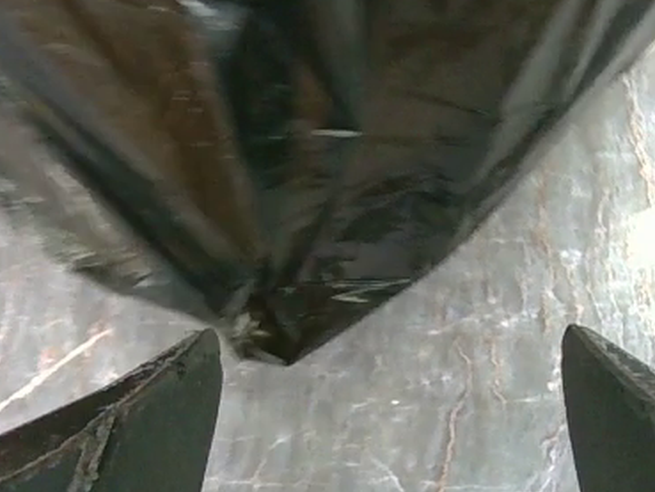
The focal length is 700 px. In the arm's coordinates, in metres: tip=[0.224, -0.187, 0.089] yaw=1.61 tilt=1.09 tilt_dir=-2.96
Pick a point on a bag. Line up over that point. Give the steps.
Bag: pixel (173, 87)
Where the gripper would land: (455, 369)
Error right in the image ≈ -0.021 m
Error up in the image ≈ 0.038 m
Image right, in the arm's axes = (cos(yaw), sin(yaw)) = (cos(1.61), sin(1.61)) = (-0.039, 0.999)
Image up, in the arm's axes = (-sin(yaw), cos(yaw)) = (-0.999, -0.039)
Move = error right * image right + error up * image up = -0.021 * (-0.039, 0.999) + 0.038 * (-0.999, -0.039) = (-0.037, -0.022) m
Goal = tip + move = (0.224, -0.187) + (-0.037, -0.022) = (0.187, -0.209) m
Length of the move = sqrt((-0.037)^2 + (-0.022)^2) = 0.043 m
Already lined up (within 0.02 m)? 0.043 >= 0.02, so no
